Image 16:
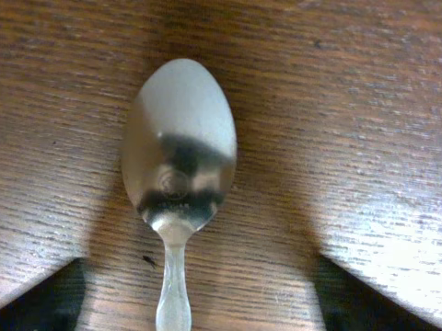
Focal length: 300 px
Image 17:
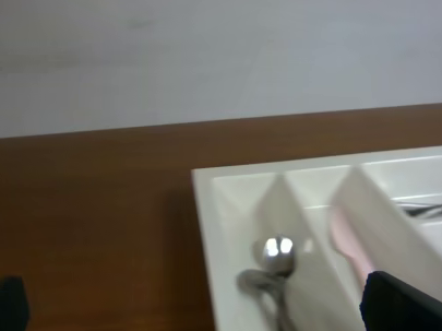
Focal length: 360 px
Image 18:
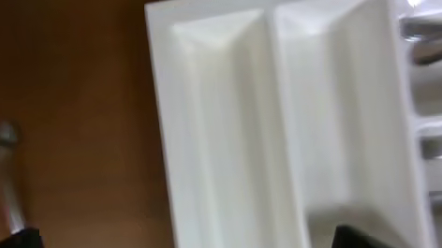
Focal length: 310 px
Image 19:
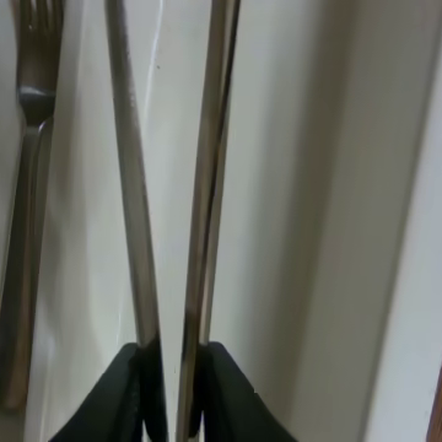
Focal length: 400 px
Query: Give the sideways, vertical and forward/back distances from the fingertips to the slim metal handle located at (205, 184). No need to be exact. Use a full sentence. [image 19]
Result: The TCP reaches the slim metal handle located at (205, 184) after a tool-frame translation of 1 cm to the right, 2 cm up and 8 cm forward.
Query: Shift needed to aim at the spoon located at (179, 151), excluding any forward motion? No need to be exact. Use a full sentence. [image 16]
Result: The gripper is lined up with the spoon located at (179, 151) once it moves 0 cm to the left and 4 cm up.
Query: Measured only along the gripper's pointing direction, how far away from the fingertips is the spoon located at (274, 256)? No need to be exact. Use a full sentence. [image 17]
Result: The remaining forward travel before the fingers are even with the spoon located at (274, 256) is 18 cm.
